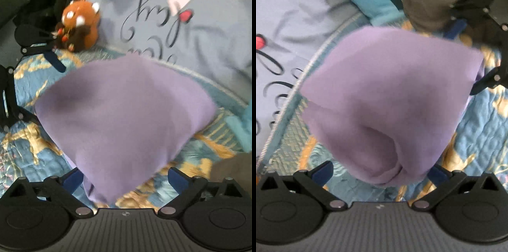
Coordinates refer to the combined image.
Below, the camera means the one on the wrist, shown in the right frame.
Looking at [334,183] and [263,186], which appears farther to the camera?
[334,183]

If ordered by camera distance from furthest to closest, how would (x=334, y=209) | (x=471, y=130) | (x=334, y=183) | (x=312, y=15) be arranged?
1. (x=312, y=15)
2. (x=334, y=183)
3. (x=471, y=130)
4. (x=334, y=209)

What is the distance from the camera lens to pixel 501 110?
6.01 inches

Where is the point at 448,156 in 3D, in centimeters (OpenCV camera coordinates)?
(8.4, 3.8, 16.7)

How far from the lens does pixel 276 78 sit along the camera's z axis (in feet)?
0.949

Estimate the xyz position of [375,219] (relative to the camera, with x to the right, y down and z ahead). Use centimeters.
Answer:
(-0.3, 3.9, 5.2)

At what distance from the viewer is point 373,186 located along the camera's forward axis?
0.197m

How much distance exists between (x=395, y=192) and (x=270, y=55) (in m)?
0.408

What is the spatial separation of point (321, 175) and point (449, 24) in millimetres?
316

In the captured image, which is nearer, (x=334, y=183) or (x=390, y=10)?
(x=334, y=183)

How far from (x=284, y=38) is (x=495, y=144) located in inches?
18.61

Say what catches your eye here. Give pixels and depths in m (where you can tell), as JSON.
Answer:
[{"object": "blue patterned quilt", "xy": [492, 147], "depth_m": 0.144}, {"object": "purple cloth", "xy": [385, 93]}, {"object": "dark garment", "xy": [424, 14]}]

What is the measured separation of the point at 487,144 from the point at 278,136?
48.5 cm

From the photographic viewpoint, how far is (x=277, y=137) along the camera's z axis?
0.348m

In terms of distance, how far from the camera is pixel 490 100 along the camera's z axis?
0.163 m

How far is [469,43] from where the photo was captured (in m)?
0.205

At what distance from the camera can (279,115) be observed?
339 mm

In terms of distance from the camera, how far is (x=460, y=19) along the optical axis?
7.29 inches
